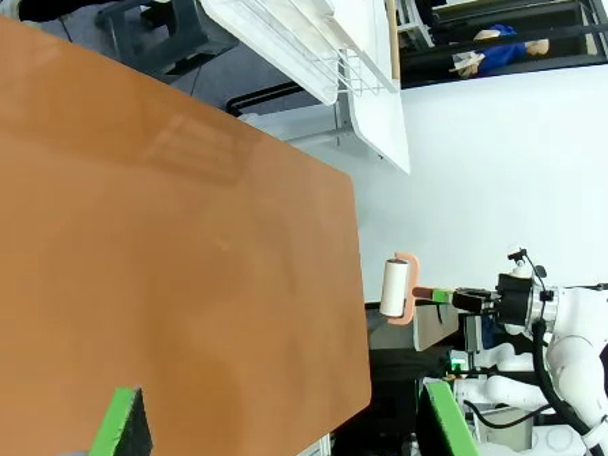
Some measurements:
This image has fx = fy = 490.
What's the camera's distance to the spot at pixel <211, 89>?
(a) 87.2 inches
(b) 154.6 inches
(a)
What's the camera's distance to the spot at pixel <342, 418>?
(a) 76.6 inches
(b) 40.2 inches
(b)
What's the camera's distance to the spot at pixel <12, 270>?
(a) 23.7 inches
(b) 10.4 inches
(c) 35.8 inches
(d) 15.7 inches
(d)
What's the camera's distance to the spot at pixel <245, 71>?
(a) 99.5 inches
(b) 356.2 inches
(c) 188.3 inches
(a)
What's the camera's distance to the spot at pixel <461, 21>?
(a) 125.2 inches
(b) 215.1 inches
(a)
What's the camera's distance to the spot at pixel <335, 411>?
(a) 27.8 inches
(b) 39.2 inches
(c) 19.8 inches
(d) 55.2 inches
(b)
